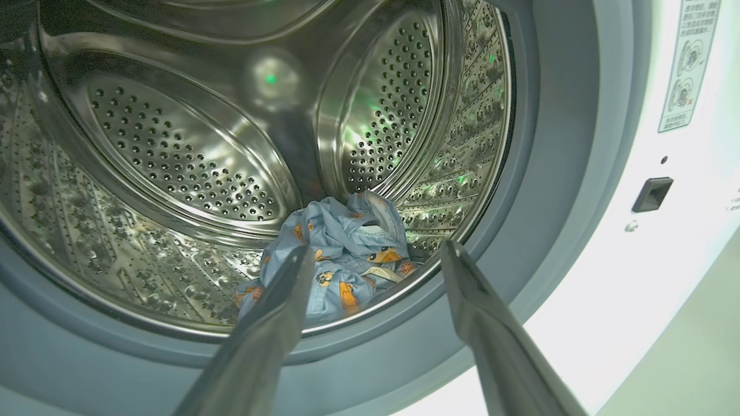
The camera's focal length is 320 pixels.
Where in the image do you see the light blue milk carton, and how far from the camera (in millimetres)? No light blue milk carton in view, so I can't say.
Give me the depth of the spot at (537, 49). approximately 162 millimeters
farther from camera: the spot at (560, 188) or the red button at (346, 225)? I don't see any red button in this image.
